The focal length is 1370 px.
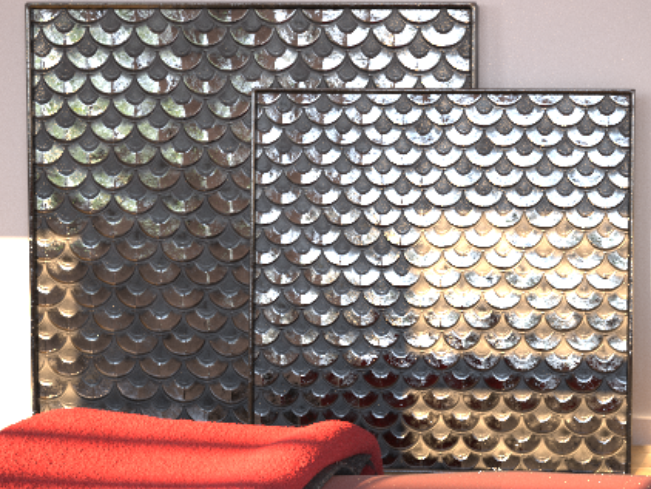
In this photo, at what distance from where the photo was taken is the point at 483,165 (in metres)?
3.60

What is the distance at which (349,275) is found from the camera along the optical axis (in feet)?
12.1

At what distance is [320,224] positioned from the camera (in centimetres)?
369

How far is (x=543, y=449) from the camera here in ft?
11.8

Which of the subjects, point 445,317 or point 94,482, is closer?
point 94,482

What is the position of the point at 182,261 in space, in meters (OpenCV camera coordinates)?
(-0.39, 0.05, 3.86)

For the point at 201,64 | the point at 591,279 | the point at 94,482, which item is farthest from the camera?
the point at 201,64

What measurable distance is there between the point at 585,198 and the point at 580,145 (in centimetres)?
14

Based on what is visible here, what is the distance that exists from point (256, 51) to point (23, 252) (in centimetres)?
93

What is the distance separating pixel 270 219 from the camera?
12.2 ft

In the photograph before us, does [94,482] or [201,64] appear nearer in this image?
[94,482]

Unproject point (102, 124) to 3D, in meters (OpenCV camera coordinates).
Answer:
(-0.61, -0.34, 3.87)

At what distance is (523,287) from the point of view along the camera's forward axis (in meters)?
3.59

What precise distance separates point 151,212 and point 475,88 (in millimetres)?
972

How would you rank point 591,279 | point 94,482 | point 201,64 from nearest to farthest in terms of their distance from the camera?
point 94,482 → point 591,279 → point 201,64

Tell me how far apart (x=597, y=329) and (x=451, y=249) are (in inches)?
17.4

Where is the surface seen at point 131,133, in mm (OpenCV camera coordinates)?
(-531, -309, 3851)

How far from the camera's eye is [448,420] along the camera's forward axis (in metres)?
3.64

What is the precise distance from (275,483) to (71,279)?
2298 millimetres

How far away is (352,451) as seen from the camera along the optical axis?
7.10 ft

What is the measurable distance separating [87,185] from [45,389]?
0.59 m

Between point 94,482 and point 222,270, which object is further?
point 222,270

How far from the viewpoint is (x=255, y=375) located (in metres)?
3.74
